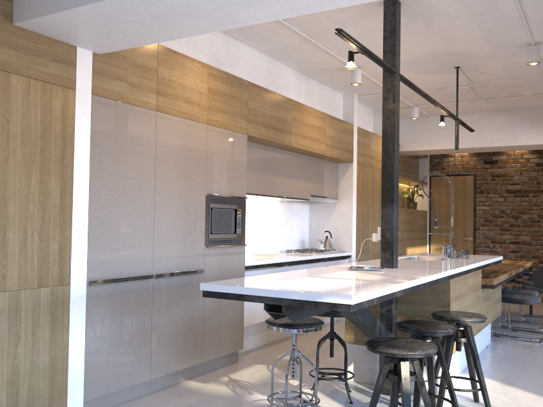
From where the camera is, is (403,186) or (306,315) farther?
(403,186)

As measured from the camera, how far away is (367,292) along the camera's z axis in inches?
104

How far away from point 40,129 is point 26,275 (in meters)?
0.81

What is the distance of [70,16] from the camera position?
2.89m

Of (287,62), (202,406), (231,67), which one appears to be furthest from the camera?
(287,62)

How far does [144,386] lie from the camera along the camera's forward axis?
156 inches

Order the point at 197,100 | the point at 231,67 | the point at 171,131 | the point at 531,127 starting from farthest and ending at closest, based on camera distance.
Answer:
the point at 531,127
the point at 231,67
the point at 197,100
the point at 171,131

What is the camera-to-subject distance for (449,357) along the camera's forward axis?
3771 mm

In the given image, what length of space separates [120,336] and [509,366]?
134 inches

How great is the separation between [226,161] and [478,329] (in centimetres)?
262

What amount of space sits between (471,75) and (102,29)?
4491 millimetres

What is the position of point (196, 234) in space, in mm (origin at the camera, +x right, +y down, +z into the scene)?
(-581, 239, 4404)

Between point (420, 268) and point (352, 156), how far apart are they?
3.16 meters

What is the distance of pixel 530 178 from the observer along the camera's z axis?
9602 millimetres

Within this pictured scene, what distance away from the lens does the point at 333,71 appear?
20.4ft

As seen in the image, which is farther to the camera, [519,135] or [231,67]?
[519,135]

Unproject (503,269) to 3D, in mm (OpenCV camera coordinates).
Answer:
(2567, 727, 6396)

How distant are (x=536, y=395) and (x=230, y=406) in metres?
2.24

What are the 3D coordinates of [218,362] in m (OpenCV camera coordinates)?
(-0.44, 1.32, 4.75)

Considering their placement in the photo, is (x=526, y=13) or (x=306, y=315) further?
(x=526, y=13)

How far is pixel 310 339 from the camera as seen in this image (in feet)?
19.7

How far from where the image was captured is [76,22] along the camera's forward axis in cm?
298

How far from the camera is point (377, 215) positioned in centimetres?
801
